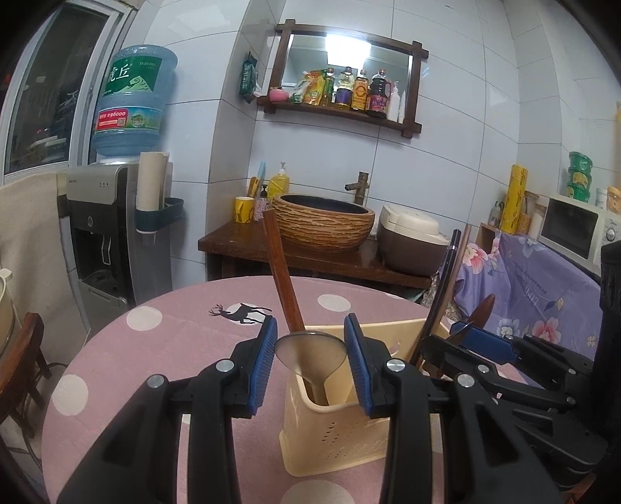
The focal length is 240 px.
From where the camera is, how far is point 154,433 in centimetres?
4.3

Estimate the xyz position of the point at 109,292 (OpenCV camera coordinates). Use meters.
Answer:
(-0.680, 0.108, 0.585)

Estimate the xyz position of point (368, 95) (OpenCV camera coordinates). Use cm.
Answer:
(25.4, -72.6, 84.3)

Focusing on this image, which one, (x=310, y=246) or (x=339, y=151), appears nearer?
(x=310, y=246)

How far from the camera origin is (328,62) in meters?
0.868

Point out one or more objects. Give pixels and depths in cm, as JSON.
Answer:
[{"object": "pale spoon", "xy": [311, 351], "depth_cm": 12.3}]

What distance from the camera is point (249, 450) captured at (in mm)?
184

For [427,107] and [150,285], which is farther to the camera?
[427,107]

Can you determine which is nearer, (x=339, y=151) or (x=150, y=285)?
(x=150, y=285)

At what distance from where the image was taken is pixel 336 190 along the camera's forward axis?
3.607 ft

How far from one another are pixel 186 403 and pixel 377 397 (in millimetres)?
66

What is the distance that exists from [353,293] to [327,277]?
21.4 cm

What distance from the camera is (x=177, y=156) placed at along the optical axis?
69.3cm

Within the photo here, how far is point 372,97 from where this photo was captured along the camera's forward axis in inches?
32.47

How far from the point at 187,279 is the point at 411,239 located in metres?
0.834

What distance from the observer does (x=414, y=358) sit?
19.1 cm

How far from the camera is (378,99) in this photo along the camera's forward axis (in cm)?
82.0

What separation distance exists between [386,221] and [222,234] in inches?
22.14
